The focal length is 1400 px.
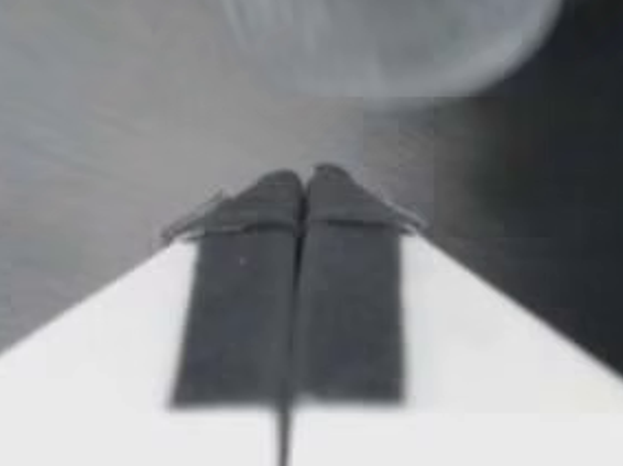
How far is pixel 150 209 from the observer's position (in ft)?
0.82

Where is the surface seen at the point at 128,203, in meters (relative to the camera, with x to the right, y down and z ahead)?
(-0.033, -0.005, 0.250)

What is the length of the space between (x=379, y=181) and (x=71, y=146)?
60mm

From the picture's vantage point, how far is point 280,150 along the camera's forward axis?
24.1cm

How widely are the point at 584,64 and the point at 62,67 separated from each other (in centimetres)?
9.6

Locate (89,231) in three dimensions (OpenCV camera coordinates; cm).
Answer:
(-4.0, 0.0, 25.2)

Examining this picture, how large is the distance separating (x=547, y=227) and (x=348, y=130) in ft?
0.12

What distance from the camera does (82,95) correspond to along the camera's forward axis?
257 mm

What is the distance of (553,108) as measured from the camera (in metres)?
0.23

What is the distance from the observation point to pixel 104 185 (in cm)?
25.3

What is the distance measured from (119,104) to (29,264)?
0.111 feet

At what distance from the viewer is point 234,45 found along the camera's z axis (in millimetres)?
248

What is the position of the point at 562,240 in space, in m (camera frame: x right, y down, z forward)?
(0.040, 0.001, 0.223)

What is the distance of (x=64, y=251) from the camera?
25.3cm

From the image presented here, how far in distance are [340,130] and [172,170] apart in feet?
0.10

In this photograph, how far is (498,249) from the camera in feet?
0.74

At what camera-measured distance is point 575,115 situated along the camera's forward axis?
8.89 inches
